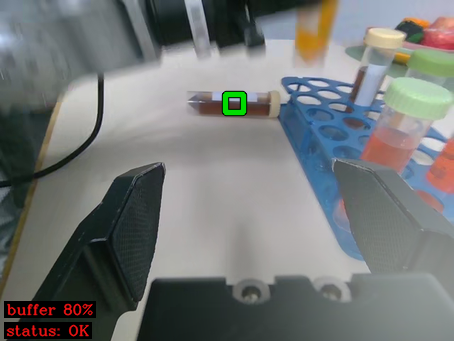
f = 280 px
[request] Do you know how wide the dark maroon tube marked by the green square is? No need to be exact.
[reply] 3 cm wide.
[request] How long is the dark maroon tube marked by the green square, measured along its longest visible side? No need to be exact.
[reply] It's about 11 cm long.
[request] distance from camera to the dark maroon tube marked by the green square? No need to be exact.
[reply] I'd estimate 33 cm.
